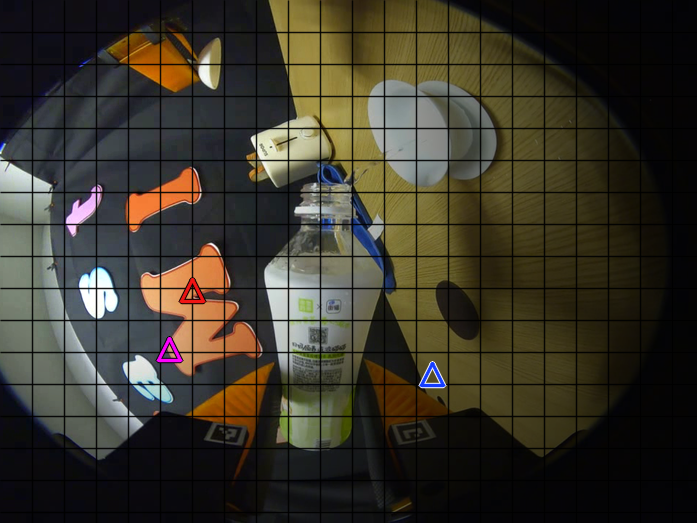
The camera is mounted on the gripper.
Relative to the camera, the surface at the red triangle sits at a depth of 449 mm.
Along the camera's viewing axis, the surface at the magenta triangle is 414 mm out.
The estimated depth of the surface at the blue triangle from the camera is 417 mm.
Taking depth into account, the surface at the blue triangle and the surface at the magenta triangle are 628 mm apart.
